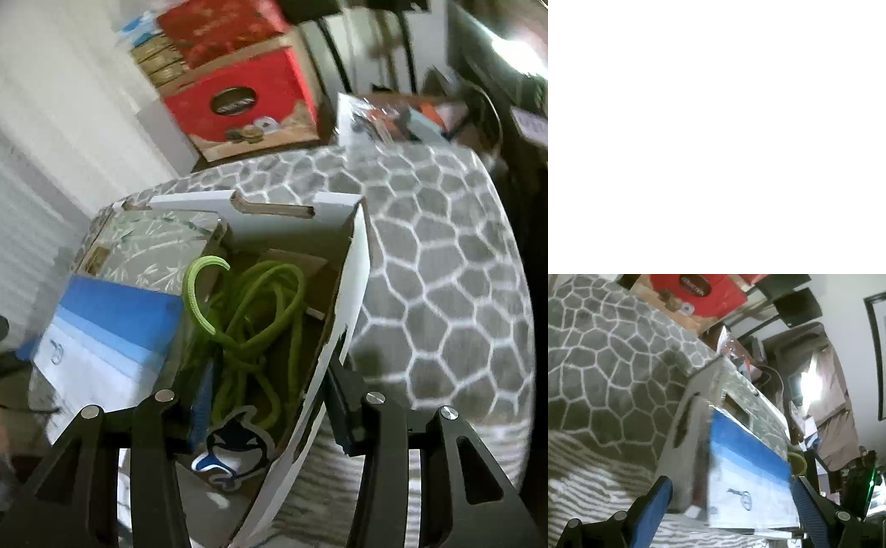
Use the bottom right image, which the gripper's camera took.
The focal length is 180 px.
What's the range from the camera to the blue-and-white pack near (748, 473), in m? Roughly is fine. 0.16
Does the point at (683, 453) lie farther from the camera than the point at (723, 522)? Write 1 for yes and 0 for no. 1
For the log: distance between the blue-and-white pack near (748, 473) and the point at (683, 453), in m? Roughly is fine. 0.07
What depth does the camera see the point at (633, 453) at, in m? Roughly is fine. 0.15
